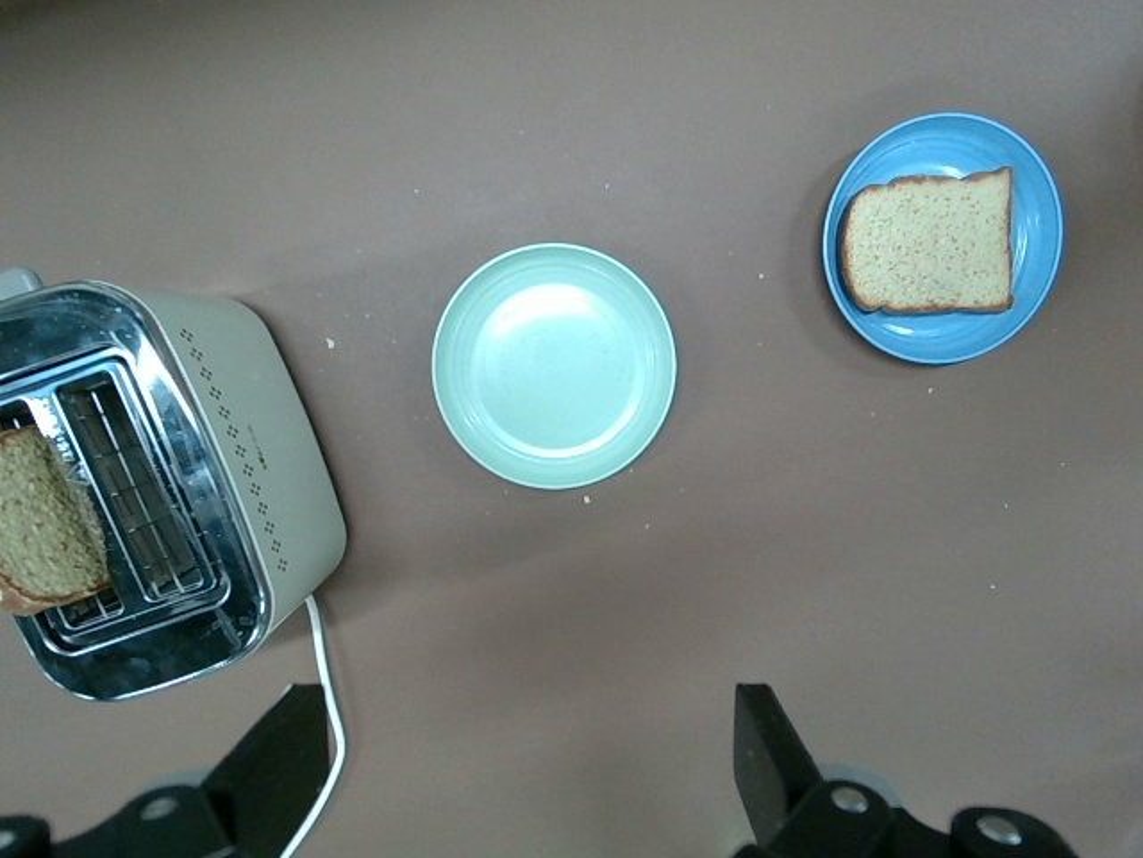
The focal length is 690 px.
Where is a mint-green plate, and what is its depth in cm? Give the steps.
Position in the image: (554, 349)
Opposite edges: (554, 243), (554, 488)
Apparent span = 488 − 243 = 245 px
True span ≈ 20.0 cm
Depth = focal length × true span ÷ apparent span = 690 × 20.0 ÷ 245 = 56.3 cm
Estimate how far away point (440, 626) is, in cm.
61.5
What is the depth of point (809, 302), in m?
0.58
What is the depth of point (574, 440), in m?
0.59
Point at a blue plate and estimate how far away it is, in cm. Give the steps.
Position in the image: (942, 143)
Opposite edges: (855, 326), (1032, 149)
Apparent span = √((1032 − 855)² + (326 − 149)²) = 250 px
True span ≈ 19.6 cm
Depth = focal length × true span ÷ apparent span = 690 × 19.6 ÷ 250 = 54.1 cm
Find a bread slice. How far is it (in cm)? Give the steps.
Position in the image: (926, 249)
Opposite edges: (840, 239), (1008, 239)
Apparent span = 1008 − 840 = 168 px
True span ≈ 13.7 cm
Depth = focal length × true span ÷ apparent span = 690 × 13.7 ÷ 168 = 56.3 cm
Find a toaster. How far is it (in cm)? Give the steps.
Position in the image: (165, 401)
Opposite edges: (157, 290), (189, 679)
Apparent span = √((189 − 157)² + (679 − 290)²) = 390 px
True span ≈ 24.4 cm
Depth = focal length × true span ÷ apparent span = 690 × 24.4 ÷ 390 = 43.2 cm
